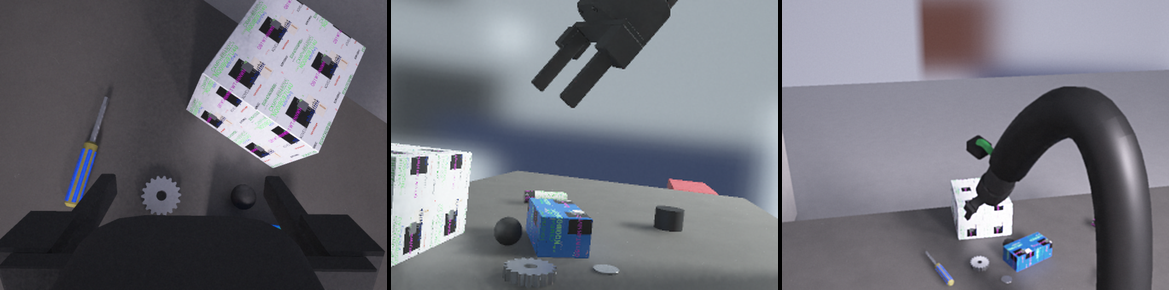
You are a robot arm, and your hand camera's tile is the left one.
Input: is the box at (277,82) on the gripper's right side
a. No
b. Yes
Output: b.
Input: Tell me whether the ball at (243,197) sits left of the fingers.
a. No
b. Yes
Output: a.
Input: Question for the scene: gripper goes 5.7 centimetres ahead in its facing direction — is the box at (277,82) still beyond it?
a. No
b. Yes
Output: b.
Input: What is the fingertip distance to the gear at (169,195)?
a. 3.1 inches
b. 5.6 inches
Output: b.
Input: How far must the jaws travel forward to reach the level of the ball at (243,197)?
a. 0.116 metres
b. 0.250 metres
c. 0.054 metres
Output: a.
